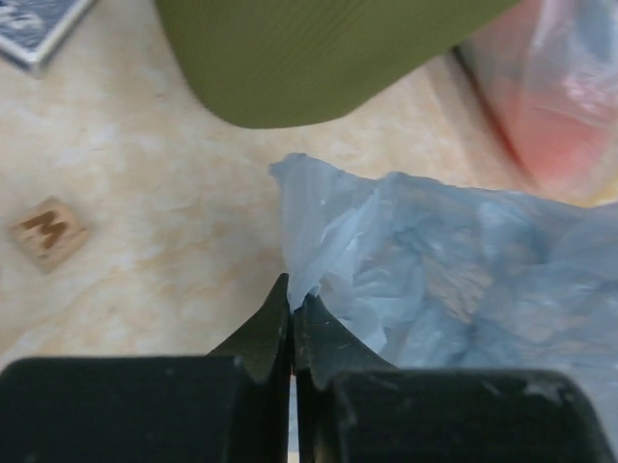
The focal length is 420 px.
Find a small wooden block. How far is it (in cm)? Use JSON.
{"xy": [50, 233], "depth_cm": 22.8}
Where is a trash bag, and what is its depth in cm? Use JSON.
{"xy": [581, 65], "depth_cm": 42.4}
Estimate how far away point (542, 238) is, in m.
0.21
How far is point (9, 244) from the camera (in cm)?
24.2
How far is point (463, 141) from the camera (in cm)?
52.5
